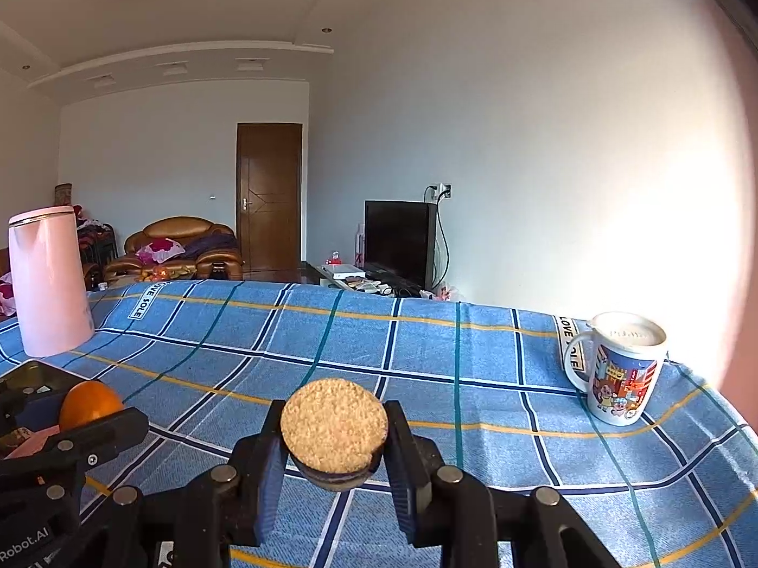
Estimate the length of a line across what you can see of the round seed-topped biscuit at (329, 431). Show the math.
Actual size: about 3.3 cm
Edge pixels: (281, 413), (380, 451)
Size in the image = sqrt((380 - 281)^2 + (451 - 413)^2) = 106 px
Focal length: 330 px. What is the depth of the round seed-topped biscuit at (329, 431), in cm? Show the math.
Distance from the camera = focal length * actual size / size in the image = 330 * 3.3 / 106 = 10.3 cm
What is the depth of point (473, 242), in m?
1.453
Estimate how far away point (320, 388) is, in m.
0.107
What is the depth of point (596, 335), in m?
0.255
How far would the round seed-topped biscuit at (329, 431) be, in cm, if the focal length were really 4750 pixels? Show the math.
Distance from the camera = focal length * actual size / size in the image = 4750 * 3.3 / 106 = 147.9 cm
